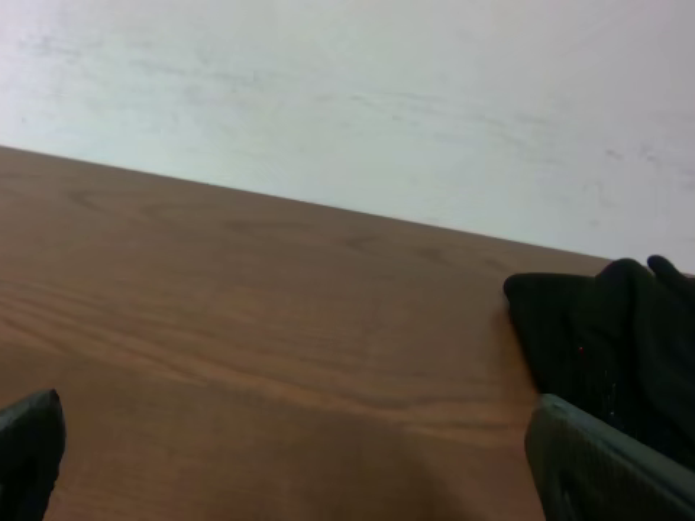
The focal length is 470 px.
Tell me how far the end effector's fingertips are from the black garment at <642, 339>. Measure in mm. 304 mm
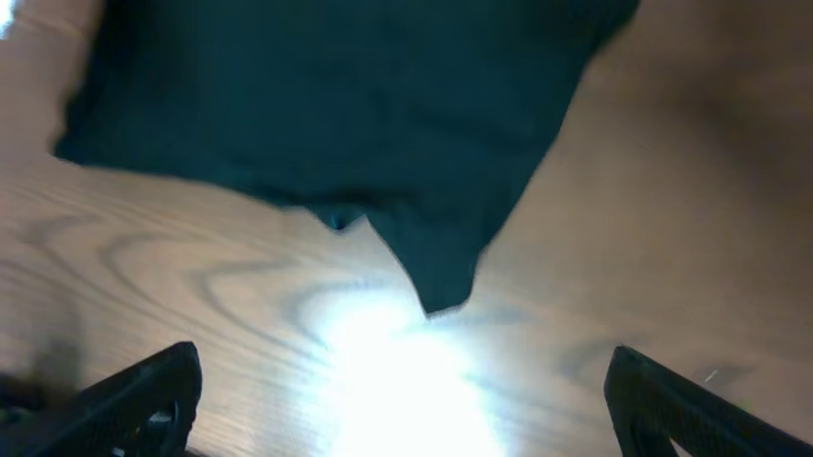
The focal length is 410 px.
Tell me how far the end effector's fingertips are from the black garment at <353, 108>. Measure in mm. 290 mm
